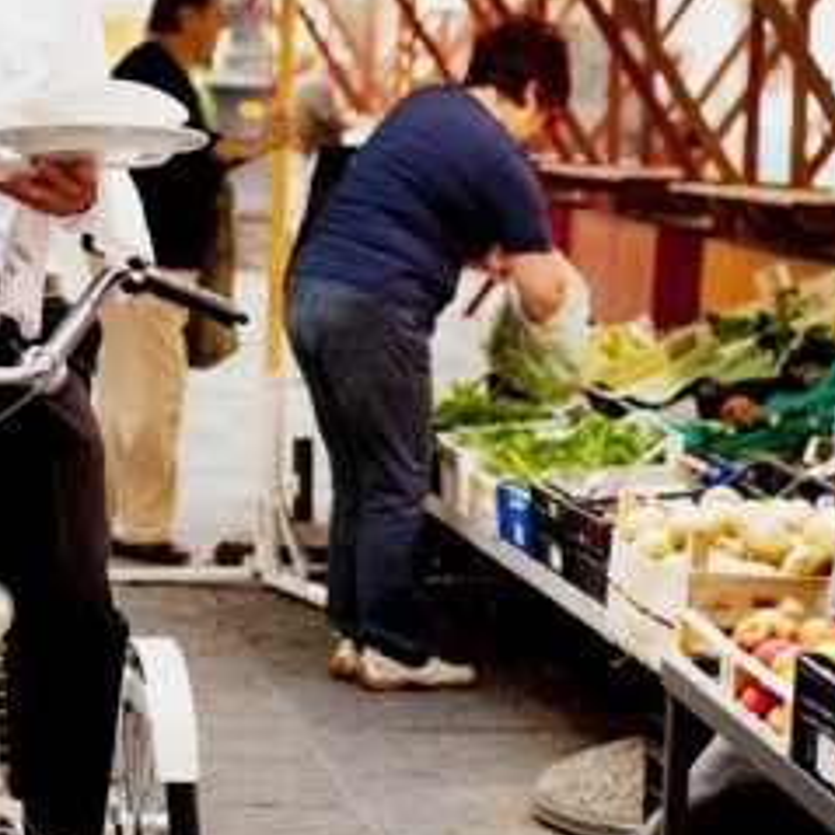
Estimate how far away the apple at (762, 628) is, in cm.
495.5
